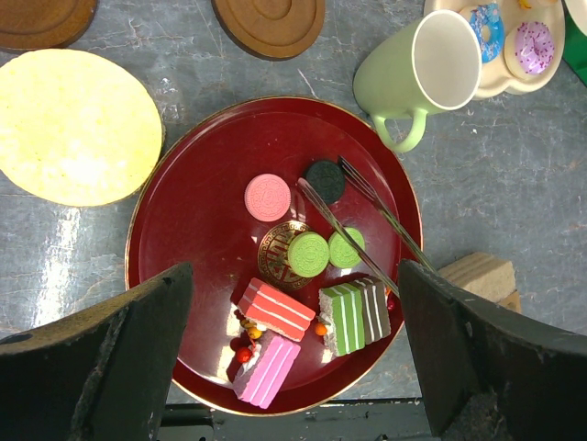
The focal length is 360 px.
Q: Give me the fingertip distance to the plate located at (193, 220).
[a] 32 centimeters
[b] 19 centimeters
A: b
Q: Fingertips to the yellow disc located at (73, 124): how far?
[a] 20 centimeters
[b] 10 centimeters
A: a
